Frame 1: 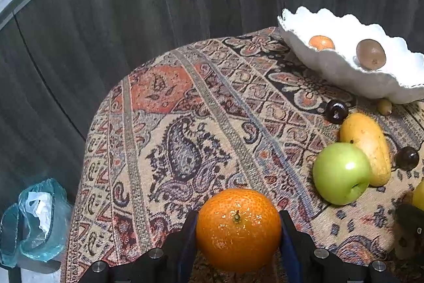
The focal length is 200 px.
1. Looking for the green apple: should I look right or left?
Right
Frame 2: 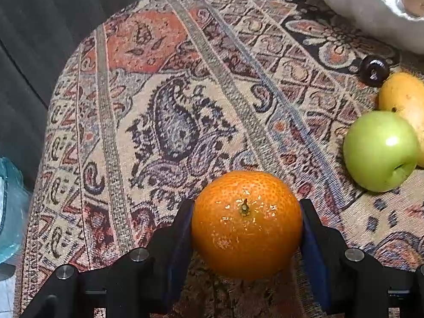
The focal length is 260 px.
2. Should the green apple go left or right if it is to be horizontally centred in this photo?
Left
